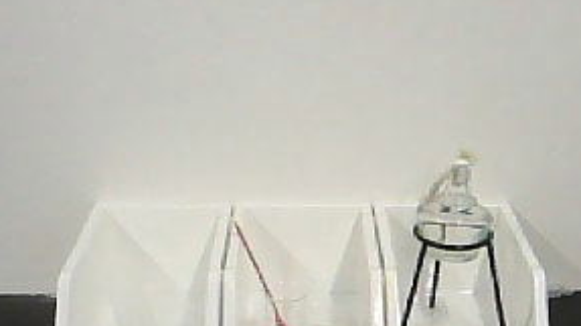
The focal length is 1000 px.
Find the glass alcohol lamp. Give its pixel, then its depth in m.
(452, 223), 1.041 m
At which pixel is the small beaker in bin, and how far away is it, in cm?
(280, 310), 106.1 cm
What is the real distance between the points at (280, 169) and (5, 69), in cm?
31.3
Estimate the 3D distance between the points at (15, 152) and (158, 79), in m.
0.18
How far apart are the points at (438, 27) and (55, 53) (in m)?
0.41
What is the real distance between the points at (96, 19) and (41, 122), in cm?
12.8
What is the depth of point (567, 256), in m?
1.15
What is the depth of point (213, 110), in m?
1.08
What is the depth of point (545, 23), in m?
1.05
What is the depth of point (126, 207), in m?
1.11
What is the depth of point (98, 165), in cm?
109.7
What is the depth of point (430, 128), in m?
1.09
